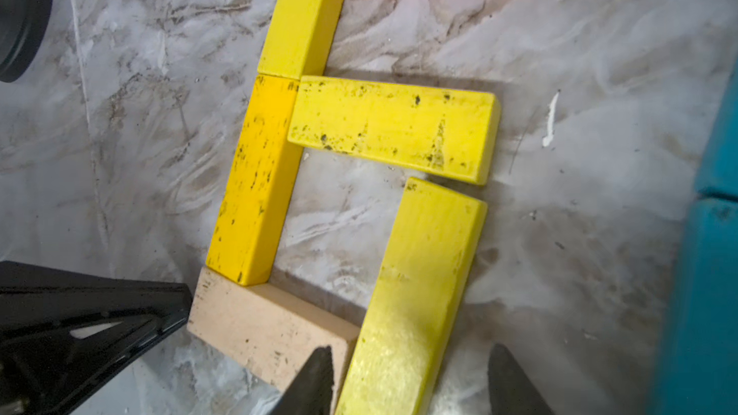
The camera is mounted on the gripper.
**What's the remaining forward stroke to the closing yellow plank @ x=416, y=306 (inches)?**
1.0

